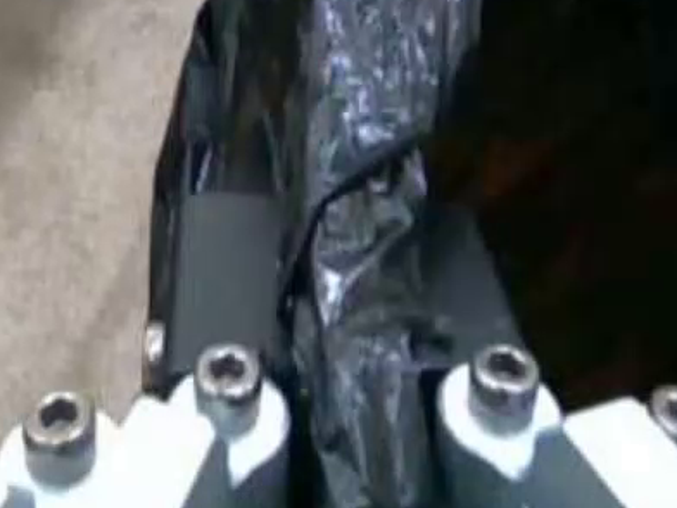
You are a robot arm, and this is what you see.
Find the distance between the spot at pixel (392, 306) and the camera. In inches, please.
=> 3.8
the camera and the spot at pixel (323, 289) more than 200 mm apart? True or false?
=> false
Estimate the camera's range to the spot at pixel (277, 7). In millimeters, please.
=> 117
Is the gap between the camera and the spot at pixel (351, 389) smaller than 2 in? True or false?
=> false
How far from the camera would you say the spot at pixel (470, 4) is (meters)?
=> 0.113
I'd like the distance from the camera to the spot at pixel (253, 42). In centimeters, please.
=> 12.7
